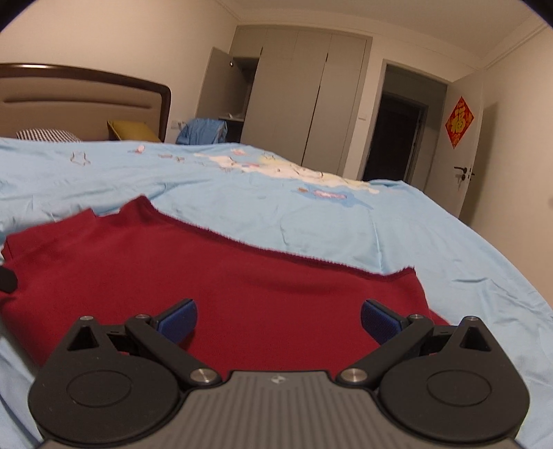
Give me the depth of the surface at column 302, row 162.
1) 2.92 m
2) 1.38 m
1
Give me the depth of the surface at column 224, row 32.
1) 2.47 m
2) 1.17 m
1
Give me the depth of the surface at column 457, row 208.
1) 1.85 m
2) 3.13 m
1
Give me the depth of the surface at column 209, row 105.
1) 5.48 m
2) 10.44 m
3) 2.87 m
3
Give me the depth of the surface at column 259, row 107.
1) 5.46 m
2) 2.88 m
2
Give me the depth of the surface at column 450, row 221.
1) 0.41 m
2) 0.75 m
2
